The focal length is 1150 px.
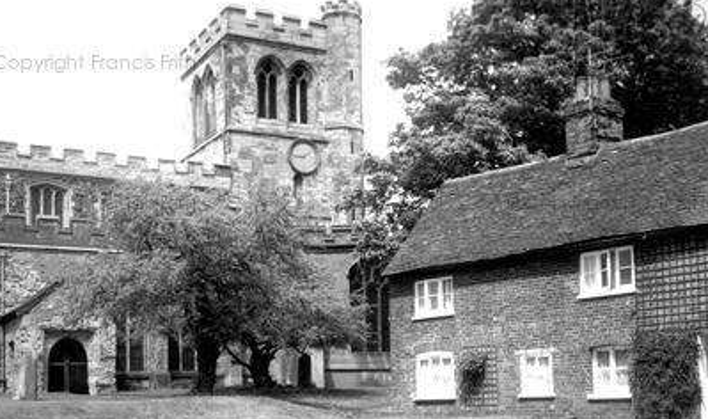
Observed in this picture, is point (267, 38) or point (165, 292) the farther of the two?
point (267, 38)

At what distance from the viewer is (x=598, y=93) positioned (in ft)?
101

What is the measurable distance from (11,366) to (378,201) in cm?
1720

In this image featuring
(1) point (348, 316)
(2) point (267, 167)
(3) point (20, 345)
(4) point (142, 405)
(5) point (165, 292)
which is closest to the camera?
(4) point (142, 405)

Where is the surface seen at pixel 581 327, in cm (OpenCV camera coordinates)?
(528, 275, 2676)

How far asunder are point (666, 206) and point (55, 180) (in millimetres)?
37880

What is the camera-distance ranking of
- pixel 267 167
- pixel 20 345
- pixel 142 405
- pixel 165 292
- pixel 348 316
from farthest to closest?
pixel 267 167 → pixel 20 345 → pixel 348 316 → pixel 165 292 → pixel 142 405

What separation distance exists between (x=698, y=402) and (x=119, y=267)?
15.0m

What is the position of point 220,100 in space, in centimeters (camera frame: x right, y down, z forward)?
(-760, -624, 6615)

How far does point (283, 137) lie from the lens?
66712 mm

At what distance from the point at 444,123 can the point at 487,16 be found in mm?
4463

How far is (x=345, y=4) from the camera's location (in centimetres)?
6996

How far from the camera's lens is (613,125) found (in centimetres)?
3098

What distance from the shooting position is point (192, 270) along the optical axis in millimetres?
30832

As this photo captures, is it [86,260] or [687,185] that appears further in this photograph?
[86,260]

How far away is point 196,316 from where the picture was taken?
31103 mm

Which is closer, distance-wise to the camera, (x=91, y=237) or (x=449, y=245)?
(x=449, y=245)

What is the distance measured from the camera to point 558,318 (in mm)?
27319

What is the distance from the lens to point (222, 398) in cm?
2721

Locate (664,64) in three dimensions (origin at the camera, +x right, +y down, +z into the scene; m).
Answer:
(11.65, -5.43, 43.03)

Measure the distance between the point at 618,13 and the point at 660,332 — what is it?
67.2 feet

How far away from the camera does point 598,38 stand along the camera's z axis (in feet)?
135

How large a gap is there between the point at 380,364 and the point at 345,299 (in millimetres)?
16377
